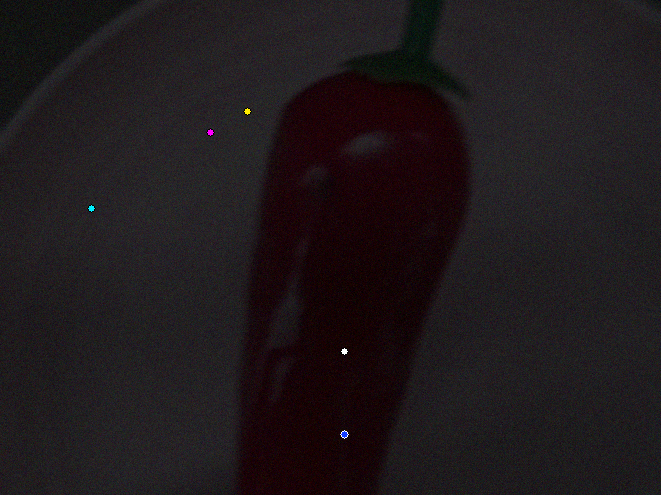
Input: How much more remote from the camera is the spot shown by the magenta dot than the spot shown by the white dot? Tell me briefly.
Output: Roughly 7.4 centimetres.
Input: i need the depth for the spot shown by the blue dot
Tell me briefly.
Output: Estimated at 13.0 centimetres.
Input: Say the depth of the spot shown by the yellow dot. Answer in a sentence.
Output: I'd estimate 20.0 centimetres.
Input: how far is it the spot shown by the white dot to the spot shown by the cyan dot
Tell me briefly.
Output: About 9.5 centimetres apart.
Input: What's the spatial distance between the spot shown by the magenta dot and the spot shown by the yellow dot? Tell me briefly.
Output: About 0.9 centimetres apart.
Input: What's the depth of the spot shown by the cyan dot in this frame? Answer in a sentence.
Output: Its depth is about 20.0 centimetres.
